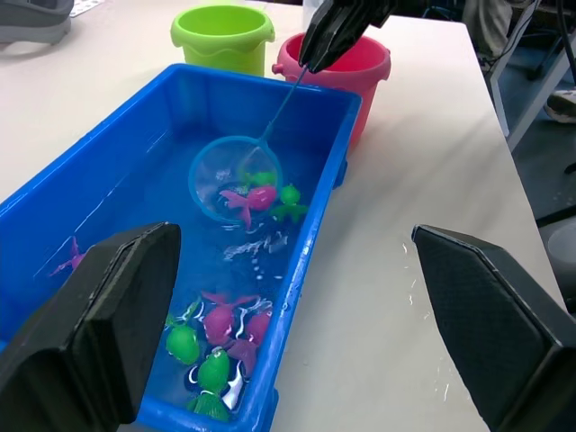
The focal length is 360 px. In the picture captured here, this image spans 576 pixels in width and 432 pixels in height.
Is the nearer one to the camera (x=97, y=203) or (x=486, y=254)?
(x=486, y=254)

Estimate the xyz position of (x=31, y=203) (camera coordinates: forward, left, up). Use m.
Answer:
(0.228, 0.165, 0.007)

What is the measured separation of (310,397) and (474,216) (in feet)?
0.77

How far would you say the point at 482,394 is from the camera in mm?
70

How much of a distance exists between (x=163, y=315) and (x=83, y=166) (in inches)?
8.86

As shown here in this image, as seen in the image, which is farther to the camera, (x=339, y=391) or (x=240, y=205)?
(x=240, y=205)

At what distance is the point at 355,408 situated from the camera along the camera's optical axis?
0.21m

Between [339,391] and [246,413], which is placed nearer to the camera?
[246,413]

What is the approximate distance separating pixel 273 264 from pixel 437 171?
0.22 m

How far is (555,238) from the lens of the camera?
0.33 metres

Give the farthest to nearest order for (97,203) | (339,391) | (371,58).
1. (371,58)
2. (97,203)
3. (339,391)

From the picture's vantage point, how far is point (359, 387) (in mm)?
222

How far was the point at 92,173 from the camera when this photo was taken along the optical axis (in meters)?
0.27

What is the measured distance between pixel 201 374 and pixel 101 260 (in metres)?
0.16

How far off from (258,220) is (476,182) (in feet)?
0.79

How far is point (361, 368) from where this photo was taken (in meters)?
0.23

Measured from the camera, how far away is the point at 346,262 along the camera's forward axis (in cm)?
28.5

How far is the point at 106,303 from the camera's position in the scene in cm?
5.9

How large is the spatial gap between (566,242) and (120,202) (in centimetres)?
40.6

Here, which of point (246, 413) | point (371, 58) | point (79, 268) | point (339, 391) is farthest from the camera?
point (371, 58)

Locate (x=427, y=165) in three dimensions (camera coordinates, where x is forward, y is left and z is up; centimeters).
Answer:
(38.9, -15.7, 5.5)

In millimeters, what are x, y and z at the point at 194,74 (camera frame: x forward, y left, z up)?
(350, 90, 139)

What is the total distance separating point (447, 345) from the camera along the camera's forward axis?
0.273 ft
